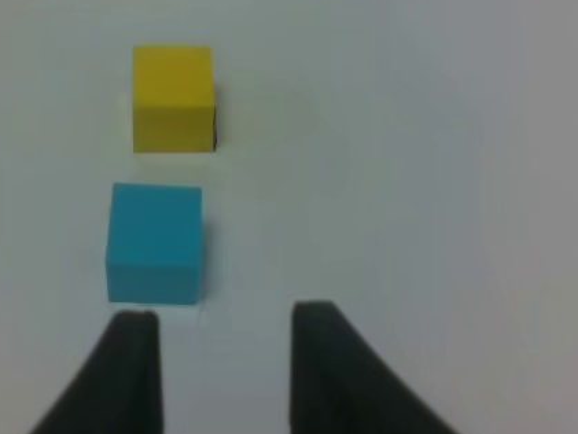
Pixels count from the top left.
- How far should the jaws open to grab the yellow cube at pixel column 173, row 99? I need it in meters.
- Probably around 0.041 meters.
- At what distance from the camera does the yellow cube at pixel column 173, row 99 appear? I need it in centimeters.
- Depth: 40.6 centimeters.
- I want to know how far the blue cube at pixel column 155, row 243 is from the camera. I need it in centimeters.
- I'd say 36.0 centimeters.
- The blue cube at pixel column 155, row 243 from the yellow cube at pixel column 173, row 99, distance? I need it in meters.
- Straight line: 0.080 meters.
